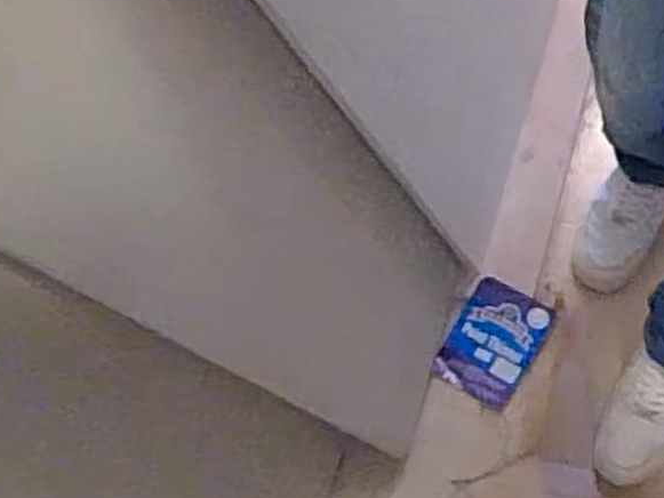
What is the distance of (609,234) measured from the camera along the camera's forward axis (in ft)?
3.575

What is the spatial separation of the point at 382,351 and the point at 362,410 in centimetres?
7.4

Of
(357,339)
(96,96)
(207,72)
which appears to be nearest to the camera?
(96,96)

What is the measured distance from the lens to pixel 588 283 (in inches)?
42.55

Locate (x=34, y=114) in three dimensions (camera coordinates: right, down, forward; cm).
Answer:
(-17.9, -8.2, 61.4)

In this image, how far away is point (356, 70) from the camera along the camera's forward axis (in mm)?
856

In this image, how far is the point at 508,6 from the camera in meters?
1.090

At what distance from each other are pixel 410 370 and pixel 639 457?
308mm

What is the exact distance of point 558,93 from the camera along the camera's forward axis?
119.7cm

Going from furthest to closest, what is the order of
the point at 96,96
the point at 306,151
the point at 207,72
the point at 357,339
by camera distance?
the point at 357,339
the point at 306,151
the point at 207,72
the point at 96,96

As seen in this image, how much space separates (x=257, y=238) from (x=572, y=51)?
25.38 inches

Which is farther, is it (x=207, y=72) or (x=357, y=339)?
(x=357, y=339)

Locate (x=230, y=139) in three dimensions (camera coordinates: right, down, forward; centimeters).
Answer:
(-7.7, -8.8, 75.6)

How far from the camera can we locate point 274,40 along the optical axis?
0.765 m

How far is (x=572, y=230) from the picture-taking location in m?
1.152

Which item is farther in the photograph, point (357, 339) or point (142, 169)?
point (357, 339)

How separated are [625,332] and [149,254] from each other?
610 millimetres

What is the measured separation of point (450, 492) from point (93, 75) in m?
0.647

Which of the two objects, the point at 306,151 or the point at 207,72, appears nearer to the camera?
the point at 207,72

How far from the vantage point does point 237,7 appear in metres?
0.734

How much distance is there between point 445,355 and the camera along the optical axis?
1.104 metres

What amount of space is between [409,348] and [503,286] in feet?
0.560

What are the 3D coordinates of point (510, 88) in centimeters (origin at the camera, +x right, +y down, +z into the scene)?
(24.0, -21.6, 113.4)
